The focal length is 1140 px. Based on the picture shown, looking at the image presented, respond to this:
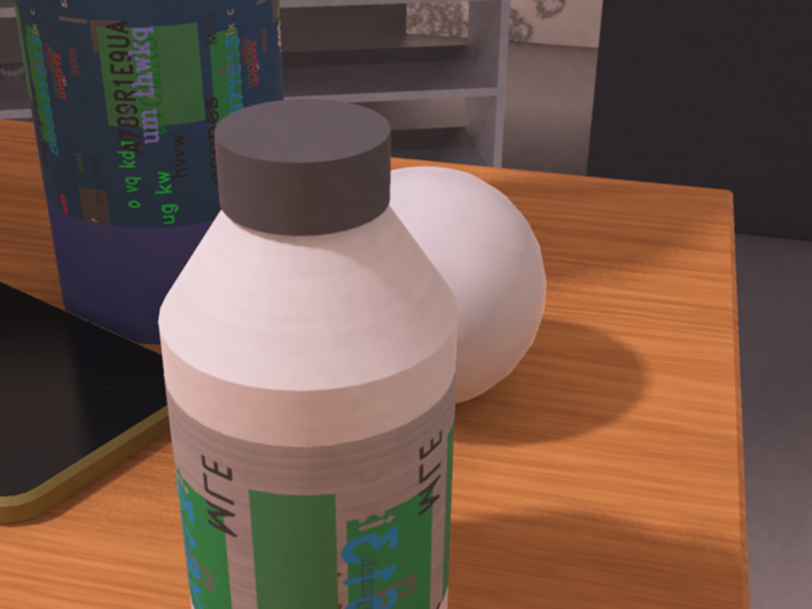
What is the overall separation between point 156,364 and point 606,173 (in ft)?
5.23

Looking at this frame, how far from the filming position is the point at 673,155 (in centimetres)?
181.1

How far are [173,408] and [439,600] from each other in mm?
70

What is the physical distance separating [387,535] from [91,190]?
0.17 meters

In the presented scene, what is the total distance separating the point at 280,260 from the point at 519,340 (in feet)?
0.40

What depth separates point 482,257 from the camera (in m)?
0.29

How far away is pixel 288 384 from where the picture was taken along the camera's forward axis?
0.19m

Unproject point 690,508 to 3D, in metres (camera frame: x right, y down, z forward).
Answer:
(0.071, 0.051, 0.285)

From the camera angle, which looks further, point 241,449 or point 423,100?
point 423,100

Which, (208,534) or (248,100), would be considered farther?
(248,100)

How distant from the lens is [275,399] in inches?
7.44

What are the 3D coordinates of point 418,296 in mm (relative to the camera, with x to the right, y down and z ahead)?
(2, -1, 199)

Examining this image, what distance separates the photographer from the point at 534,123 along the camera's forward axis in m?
2.28

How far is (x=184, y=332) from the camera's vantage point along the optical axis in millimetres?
197

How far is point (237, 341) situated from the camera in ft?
0.62

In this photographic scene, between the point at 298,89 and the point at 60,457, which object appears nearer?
the point at 60,457

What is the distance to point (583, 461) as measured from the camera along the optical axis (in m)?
0.30
